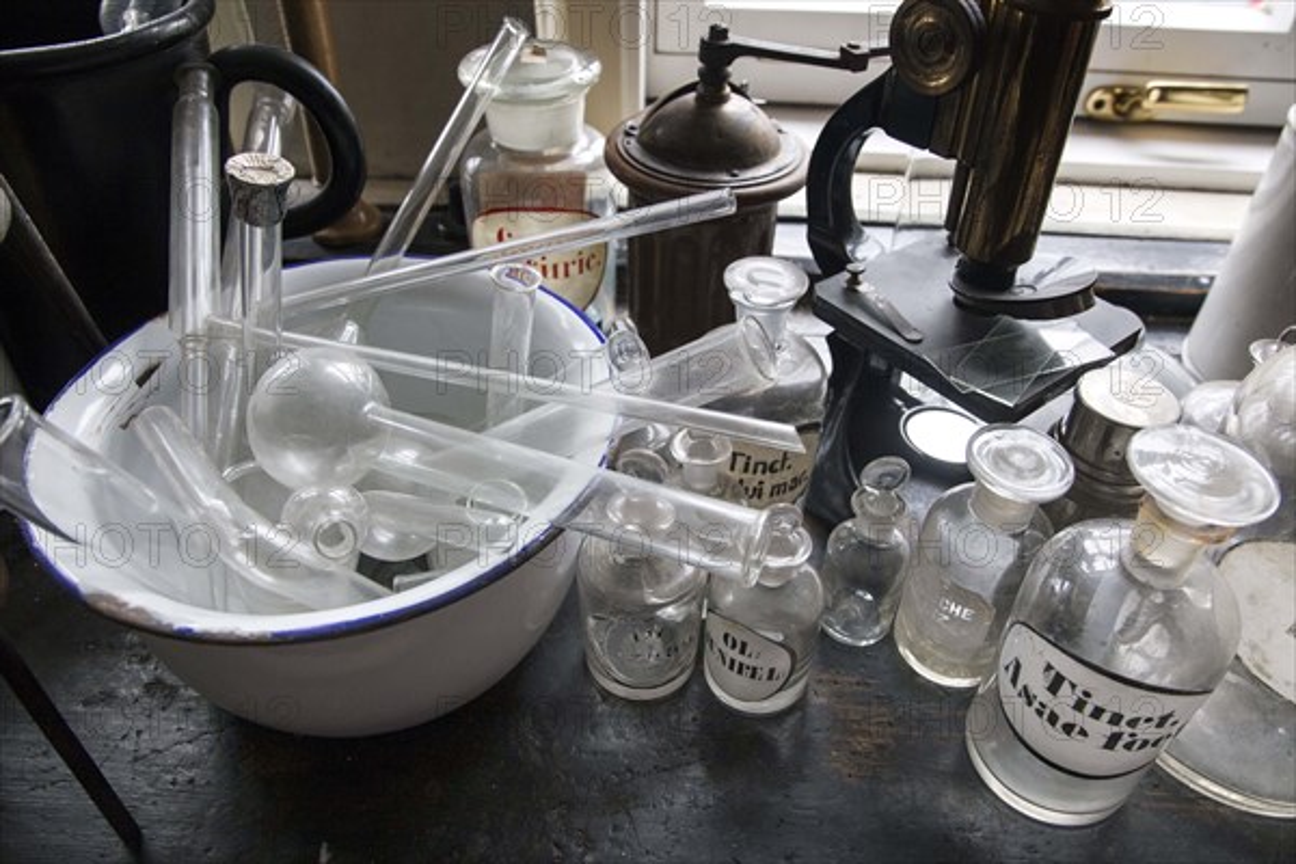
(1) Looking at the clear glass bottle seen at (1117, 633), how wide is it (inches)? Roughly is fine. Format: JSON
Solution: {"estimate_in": 3}
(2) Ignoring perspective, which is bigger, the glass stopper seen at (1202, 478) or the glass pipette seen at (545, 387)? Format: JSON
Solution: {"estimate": "glass pipette"}
